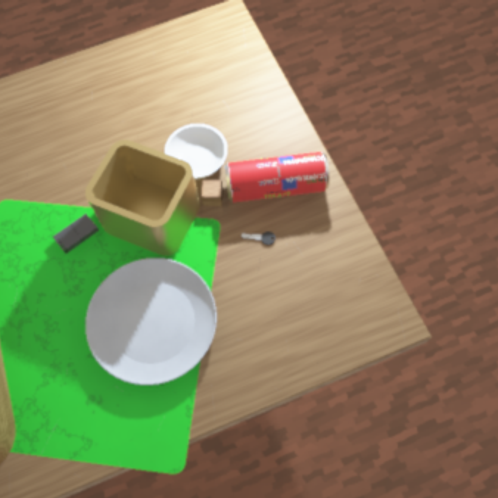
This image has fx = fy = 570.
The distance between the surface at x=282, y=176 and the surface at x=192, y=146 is 0.154 metres.
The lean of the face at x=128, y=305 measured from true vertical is 90 deg.
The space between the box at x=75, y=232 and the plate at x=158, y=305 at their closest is 0.071 metres.
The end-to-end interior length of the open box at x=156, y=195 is 0.097 metres.
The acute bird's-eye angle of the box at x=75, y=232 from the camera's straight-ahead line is 52 deg.
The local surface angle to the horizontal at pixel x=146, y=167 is 90 deg.
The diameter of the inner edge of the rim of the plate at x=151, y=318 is 0.159 metres.
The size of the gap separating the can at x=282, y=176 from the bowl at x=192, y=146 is 0.008 metres.
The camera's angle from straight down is 24 deg.
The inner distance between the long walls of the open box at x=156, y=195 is 0.081 metres.
